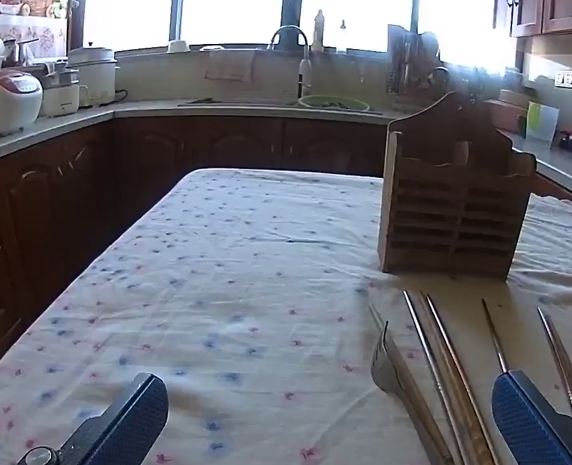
I want to know how far point (54,214) is from the camera. I need it in m. -> 1.10 m.
i need the depth for point (338,88)
I need it in m. -> 1.85 m.
What's the depth of point (515,131) in this frame (m)? -> 1.53 m.
Check whether the distance from the camera to point (398,48) is below 0.99 m. -> No.
